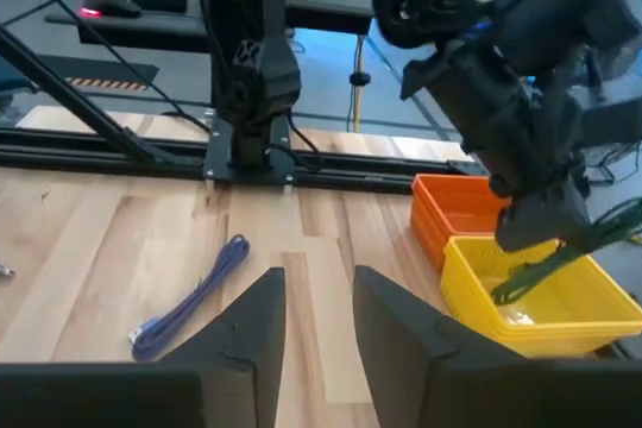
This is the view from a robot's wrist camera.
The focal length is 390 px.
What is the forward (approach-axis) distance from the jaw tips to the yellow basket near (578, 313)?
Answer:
247 millimeters
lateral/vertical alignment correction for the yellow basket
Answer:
Right: 299 millimeters; down: 182 millimeters
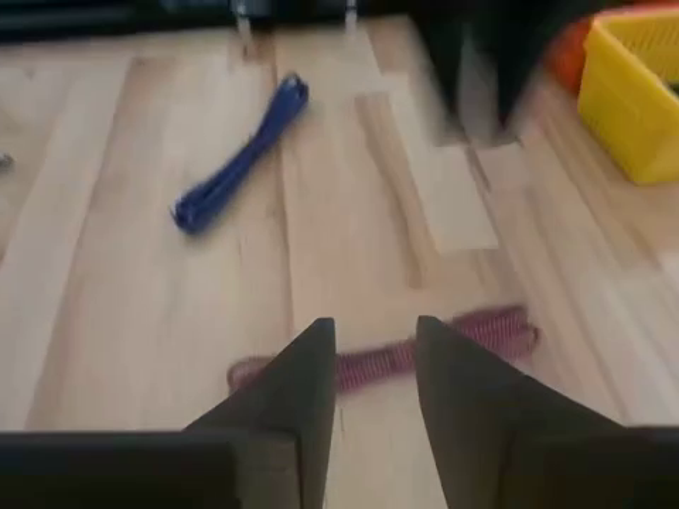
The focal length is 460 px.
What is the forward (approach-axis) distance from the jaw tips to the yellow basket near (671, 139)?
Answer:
191 millimeters
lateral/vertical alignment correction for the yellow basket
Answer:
Right: 195 millimeters; up: 26 millimeters
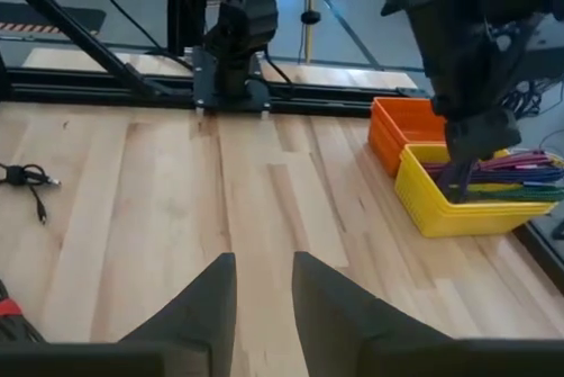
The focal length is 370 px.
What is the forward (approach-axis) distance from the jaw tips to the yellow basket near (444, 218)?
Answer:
291 millimeters
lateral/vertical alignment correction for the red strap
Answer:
Left: 208 millimeters; down: 139 millimeters
